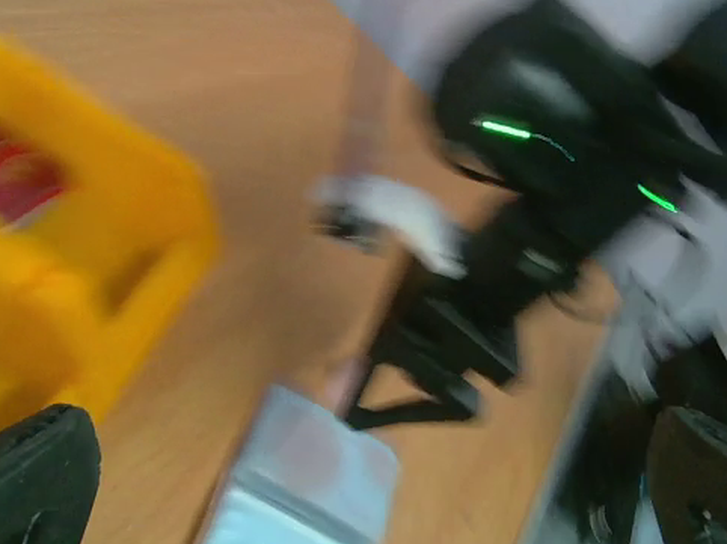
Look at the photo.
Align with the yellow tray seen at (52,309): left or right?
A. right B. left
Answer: B
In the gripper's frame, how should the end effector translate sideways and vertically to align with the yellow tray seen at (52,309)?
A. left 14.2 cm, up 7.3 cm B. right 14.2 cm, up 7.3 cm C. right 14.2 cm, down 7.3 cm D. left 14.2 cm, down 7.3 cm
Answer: D
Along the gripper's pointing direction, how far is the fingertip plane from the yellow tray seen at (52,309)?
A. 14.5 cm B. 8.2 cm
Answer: A
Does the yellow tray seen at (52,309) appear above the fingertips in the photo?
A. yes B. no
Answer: A
